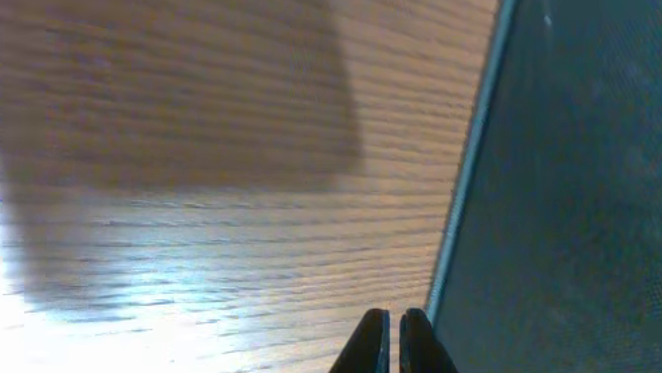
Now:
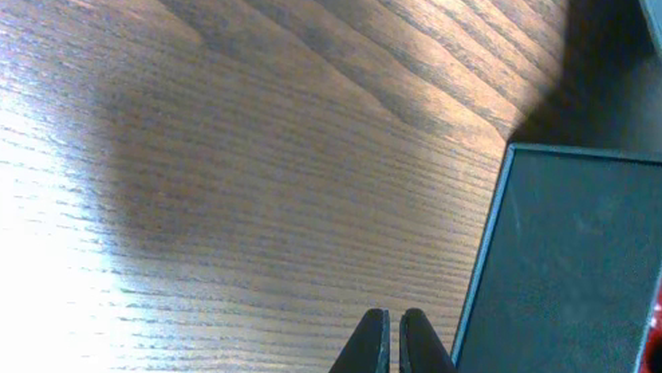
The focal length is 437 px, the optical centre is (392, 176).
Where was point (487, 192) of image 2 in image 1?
out of view
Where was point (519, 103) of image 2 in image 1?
out of view
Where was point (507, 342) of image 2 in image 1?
[530, 214]
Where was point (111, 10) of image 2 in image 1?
out of view
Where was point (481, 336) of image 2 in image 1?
[490, 205]
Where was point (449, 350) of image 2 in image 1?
[444, 227]
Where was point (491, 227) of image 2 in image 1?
[504, 34]
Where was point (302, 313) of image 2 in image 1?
[172, 192]
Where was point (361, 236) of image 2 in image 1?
[261, 51]
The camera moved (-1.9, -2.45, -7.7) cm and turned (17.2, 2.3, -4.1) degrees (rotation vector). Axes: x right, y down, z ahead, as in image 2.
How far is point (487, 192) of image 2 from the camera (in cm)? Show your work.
Same point in image 1: out of view, so can't triangulate
Depth ≈ 21.1 cm
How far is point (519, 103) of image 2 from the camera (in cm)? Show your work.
Same point in image 1: out of view, so can't triangulate
Depth ≈ 21.5 cm
